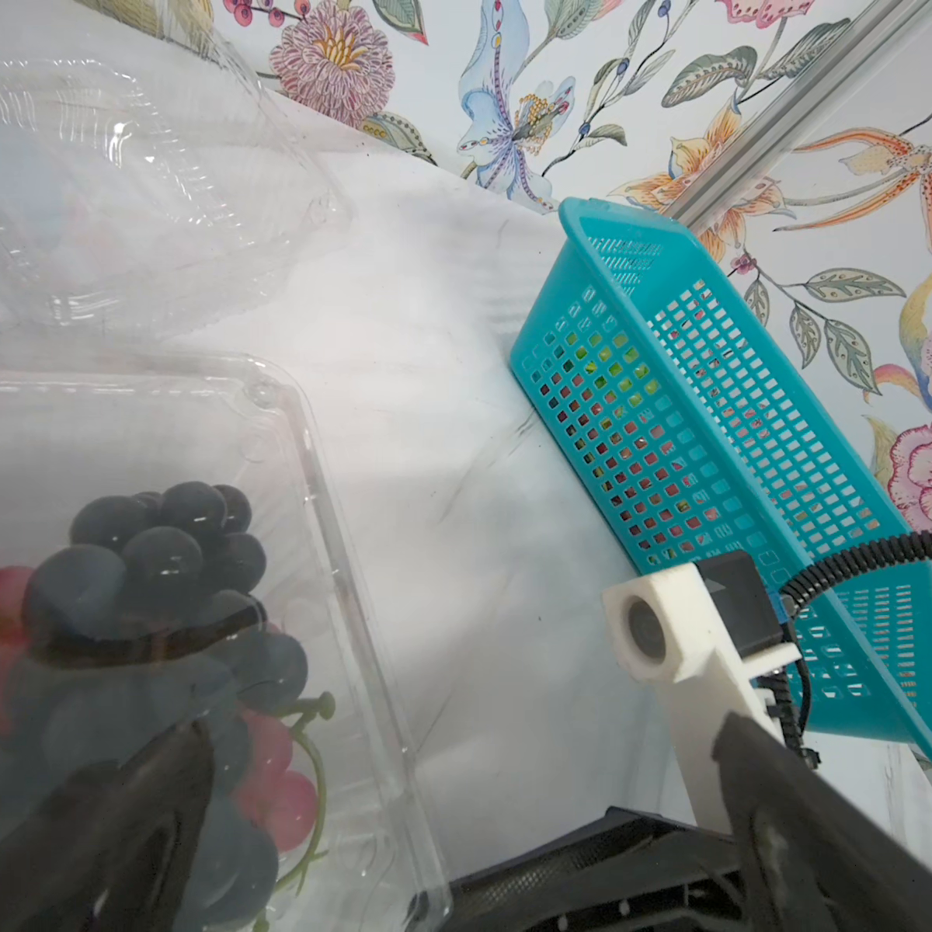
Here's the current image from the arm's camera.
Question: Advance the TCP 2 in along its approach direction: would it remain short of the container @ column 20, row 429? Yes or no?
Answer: yes

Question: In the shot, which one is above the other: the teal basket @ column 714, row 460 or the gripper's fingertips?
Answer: The teal basket @ column 714, row 460 appears above the gripper's fingertips in the shot.

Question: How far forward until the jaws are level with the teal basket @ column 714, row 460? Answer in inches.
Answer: Still 7 in.

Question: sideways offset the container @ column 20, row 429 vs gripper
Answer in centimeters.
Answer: Close to 15 cm left.

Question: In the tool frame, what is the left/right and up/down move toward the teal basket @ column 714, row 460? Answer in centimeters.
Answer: Move the gripper 13 cm right and 4 cm down.

